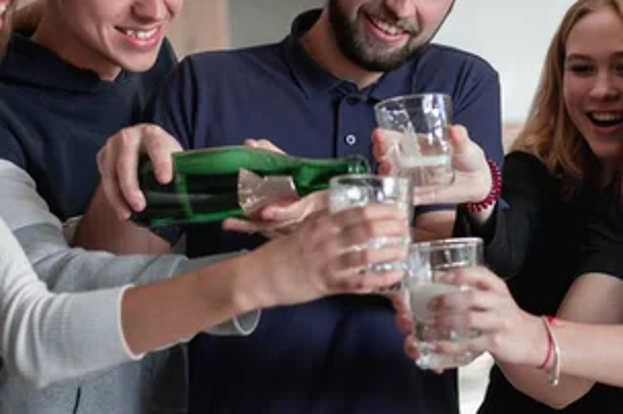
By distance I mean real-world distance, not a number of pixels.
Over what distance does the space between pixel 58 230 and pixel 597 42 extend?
781 mm

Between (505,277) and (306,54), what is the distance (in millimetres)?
347

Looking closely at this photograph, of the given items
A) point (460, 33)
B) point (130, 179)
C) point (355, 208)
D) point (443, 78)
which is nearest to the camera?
point (355, 208)

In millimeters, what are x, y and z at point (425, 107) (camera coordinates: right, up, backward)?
(112, 98, -1346)

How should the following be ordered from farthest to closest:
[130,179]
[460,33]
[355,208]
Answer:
[460,33] > [130,179] > [355,208]

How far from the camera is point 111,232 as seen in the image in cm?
151

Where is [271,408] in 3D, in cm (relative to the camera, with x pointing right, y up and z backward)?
(-4, -21, -146)

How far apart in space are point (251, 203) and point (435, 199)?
195 millimetres

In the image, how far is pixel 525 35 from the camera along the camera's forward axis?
4.18m

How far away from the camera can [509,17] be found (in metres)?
4.15

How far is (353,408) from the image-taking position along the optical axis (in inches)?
57.9

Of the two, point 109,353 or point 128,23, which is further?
point 128,23

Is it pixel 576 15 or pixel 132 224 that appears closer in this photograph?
pixel 132 224

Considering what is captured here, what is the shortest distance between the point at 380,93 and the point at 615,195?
1.10 ft

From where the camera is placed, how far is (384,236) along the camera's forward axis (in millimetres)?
1088

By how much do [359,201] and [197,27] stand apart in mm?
2464

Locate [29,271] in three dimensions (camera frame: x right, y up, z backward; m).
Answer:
(-0.24, -0.05, -1.18)

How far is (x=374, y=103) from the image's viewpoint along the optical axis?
1.58 m

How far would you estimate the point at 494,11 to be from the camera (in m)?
4.14

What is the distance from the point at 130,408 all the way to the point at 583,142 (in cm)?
73

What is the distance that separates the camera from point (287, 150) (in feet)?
5.06

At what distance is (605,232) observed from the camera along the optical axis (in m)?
1.64

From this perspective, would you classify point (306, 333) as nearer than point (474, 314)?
No
